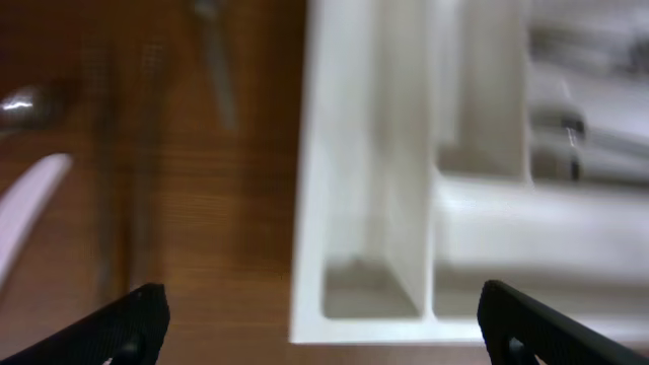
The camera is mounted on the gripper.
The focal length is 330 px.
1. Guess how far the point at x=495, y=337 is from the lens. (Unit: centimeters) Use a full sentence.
Looking through the camera, the point at x=495, y=337 is about 8.7 cm away.
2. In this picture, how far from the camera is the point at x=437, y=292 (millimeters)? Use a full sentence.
The point at x=437, y=292 sits 263 mm from the camera.
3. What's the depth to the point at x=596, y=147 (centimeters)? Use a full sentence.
The distance between the lens and the point at x=596, y=147 is 33.5 cm.
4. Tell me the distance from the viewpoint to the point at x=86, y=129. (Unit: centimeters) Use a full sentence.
The camera sees the point at x=86, y=129 at a depth of 23.9 cm.
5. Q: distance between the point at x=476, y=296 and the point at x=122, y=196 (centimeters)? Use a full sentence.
The Euclidean distance from the point at x=476, y=296 to the point at x=122, y=196 measures 28.6 cm.
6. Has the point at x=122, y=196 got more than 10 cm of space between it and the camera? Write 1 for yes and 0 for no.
1
